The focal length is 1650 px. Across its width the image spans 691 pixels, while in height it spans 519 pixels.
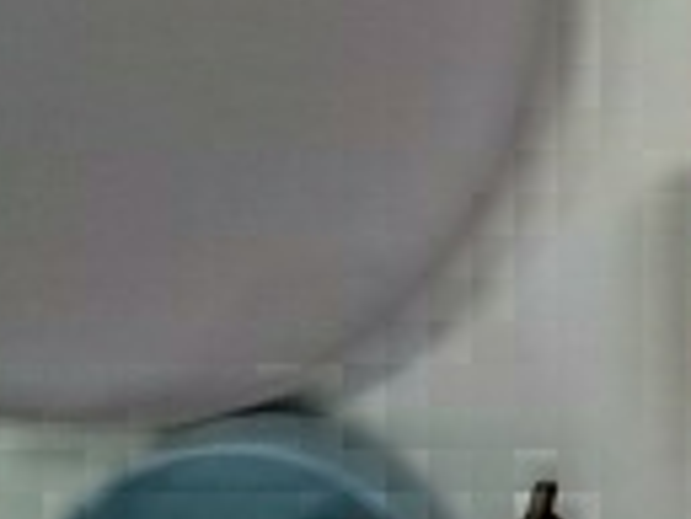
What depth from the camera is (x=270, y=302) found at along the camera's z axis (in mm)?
397

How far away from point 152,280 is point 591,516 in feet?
0.398

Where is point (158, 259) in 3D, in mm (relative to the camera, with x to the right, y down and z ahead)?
(-43, 0, 399)

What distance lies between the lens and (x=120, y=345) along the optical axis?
0.400 meters

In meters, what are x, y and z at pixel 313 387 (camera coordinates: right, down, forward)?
(-0.008, 0.032, 0.419)

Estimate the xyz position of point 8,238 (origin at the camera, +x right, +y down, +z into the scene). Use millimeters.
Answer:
(-76, -5, 402)

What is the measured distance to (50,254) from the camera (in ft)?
1.317

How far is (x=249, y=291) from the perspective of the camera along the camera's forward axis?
39.7cm

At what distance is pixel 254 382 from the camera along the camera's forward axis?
0.402 metres

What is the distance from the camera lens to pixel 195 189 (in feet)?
1.304

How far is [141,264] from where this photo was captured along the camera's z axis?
39.9cm

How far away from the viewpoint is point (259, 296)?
0.397 m

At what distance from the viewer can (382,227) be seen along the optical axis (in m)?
0.396
